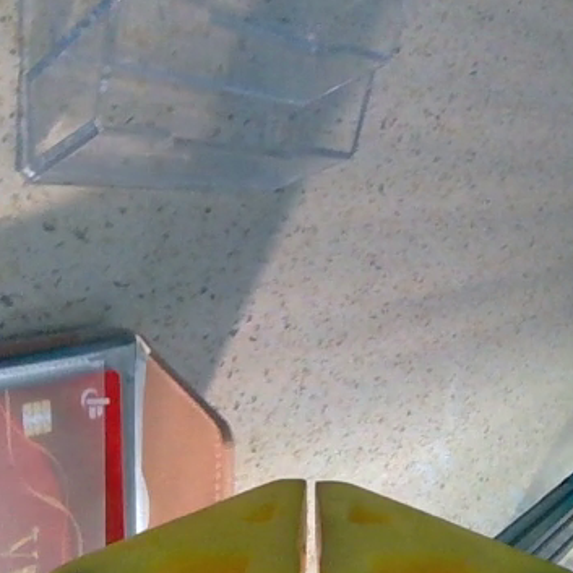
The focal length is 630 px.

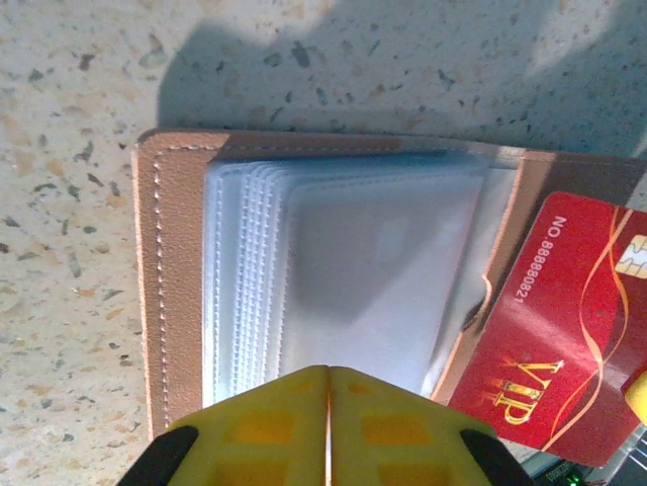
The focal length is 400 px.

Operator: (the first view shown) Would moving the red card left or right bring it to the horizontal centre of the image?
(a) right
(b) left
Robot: (a) right
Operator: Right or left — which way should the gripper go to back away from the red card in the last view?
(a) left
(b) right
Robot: (a) left
